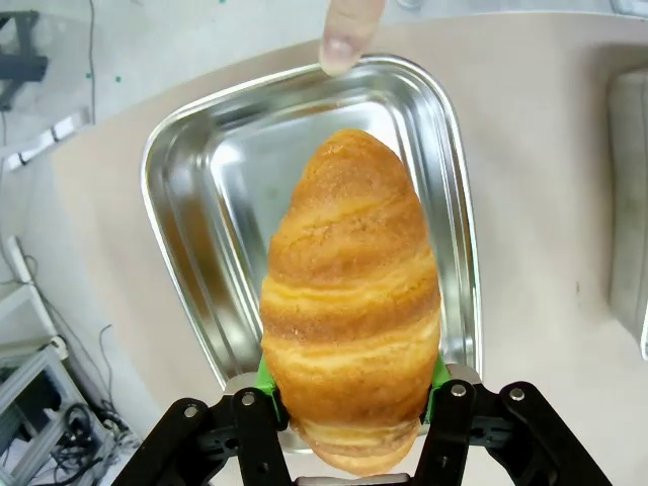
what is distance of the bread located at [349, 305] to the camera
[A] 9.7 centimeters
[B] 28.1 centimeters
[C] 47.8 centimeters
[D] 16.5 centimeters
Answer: A
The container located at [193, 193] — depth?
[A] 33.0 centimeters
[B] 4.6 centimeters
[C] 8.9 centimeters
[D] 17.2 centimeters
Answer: D
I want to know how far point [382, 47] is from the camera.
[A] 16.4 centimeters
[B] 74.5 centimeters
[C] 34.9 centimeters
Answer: A
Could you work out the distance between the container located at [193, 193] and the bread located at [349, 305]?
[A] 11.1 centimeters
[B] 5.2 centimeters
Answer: A
